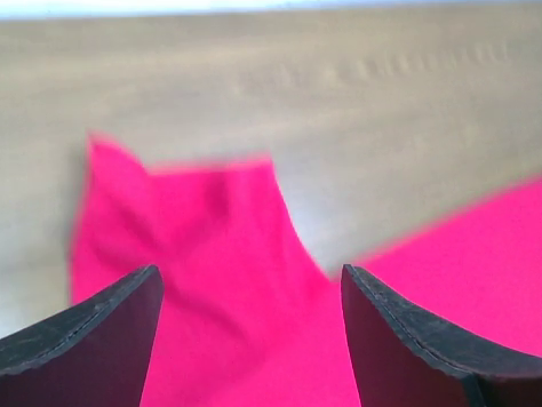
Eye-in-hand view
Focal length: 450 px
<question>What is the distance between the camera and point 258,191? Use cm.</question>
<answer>Approximately 33.3 cm.</answer>
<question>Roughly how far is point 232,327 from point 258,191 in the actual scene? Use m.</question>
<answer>They're about 0.100 m apart.</answer>
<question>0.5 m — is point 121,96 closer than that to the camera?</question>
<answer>yes</answer>
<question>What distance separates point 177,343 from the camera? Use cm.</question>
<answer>Point 177,343 sits about 28.9 cm away.</answer>
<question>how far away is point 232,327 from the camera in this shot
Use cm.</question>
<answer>Depth: 30.6 cm.</answer>
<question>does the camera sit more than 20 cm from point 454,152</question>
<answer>yes</answer>
